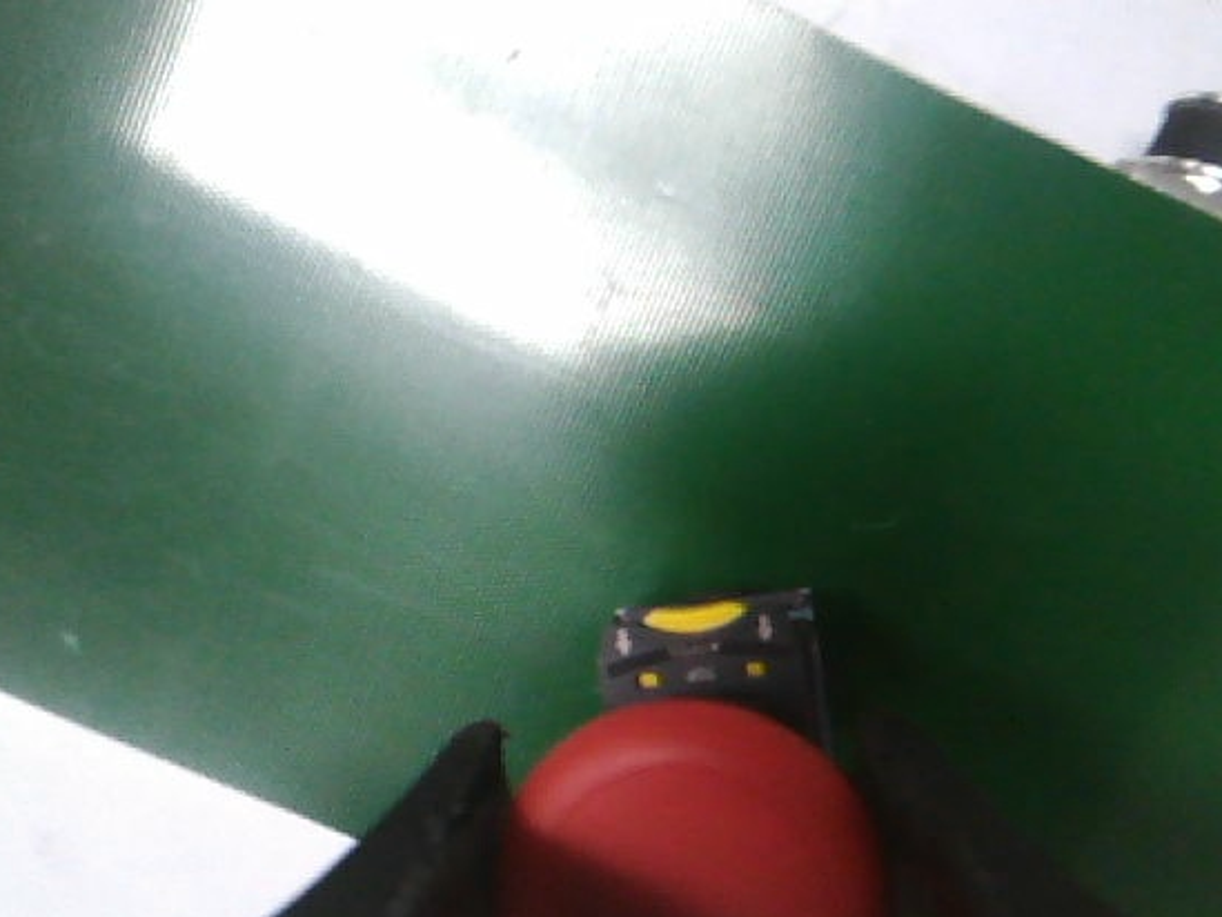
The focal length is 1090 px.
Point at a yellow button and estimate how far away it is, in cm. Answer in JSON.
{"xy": [680, 617], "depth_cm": 11.8}
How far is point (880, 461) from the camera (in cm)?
18.0
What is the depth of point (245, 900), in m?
0.266
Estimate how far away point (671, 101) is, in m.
0.173
